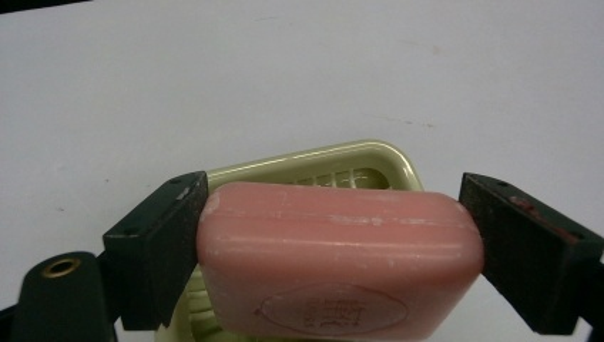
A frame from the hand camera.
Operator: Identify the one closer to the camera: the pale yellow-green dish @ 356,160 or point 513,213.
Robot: point 513,213
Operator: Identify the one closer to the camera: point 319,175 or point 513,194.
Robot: point 513,194
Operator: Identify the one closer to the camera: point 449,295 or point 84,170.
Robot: point 449,295
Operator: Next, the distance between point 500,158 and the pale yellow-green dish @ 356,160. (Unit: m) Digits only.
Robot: 0.100
